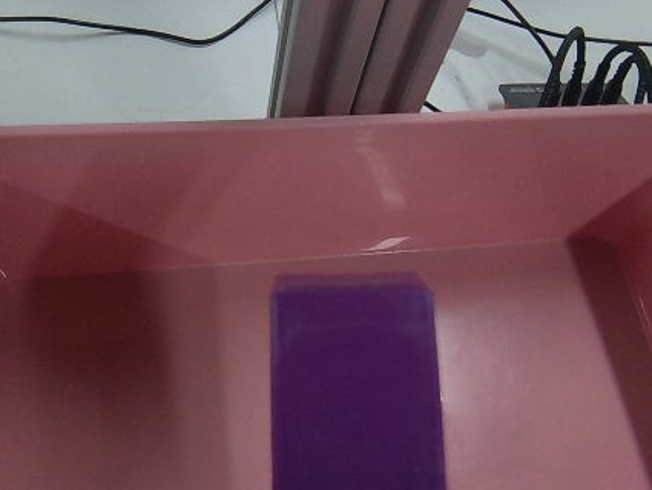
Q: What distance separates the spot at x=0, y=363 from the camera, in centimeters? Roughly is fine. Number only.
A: 29
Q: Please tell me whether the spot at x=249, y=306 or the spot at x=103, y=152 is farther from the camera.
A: spot at x=249, y=306
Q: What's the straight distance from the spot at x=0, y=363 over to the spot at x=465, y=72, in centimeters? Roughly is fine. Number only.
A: 40
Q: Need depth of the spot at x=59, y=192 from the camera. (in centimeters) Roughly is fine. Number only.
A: 26
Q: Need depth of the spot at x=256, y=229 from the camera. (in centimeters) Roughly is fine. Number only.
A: 31
